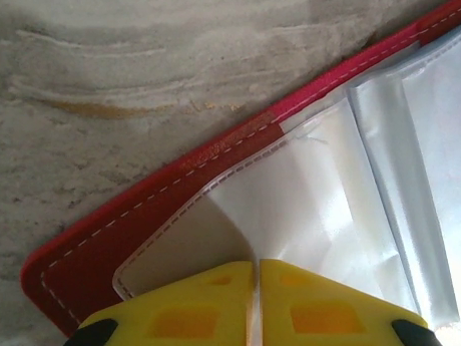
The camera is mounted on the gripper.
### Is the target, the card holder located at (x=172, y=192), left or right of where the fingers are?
left

